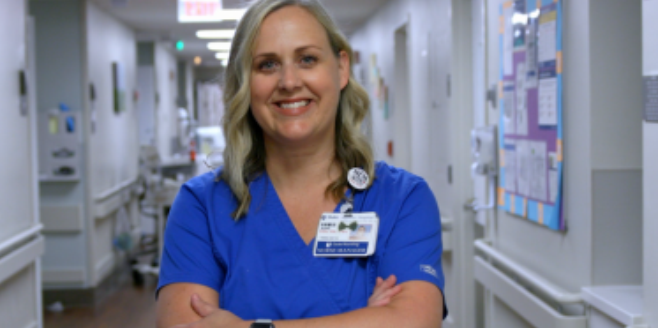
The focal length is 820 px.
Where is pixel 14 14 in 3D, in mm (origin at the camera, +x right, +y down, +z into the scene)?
(-1904, -904, 4916)

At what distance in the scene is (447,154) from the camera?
5.09 m

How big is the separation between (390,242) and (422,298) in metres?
0.12

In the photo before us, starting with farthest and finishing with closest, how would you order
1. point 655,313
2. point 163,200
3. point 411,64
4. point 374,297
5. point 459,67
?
point 163,200, point 411,64, point 459,67, point 655,313, point 374,297

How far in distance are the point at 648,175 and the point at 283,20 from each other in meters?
1.20

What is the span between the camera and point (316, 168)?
1.58 metres

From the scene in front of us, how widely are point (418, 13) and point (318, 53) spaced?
451 centimetres

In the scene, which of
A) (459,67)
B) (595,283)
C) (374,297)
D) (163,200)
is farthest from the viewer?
(163,200)

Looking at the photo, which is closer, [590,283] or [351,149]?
[351,149]

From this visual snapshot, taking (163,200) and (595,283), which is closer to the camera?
(595,283)

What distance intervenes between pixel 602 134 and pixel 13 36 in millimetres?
3561

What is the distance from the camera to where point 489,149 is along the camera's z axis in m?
3.85

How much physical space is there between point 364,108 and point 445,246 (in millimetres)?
3578

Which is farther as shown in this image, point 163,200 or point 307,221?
point 163,200

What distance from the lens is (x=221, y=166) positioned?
161 centimetres

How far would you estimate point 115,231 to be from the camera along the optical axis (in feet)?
26.7

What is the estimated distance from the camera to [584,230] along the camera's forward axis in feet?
9.08

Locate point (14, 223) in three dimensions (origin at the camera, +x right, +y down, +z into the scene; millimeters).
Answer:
(-1845, 347, 4749)

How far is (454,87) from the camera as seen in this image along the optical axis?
4.74 metres

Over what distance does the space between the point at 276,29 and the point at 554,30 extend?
1792 millimetres

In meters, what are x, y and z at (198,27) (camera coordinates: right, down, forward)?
(-1.51, -1.58, 9.47)

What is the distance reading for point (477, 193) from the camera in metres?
4.52

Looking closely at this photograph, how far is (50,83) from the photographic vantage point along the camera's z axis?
22.5 ft
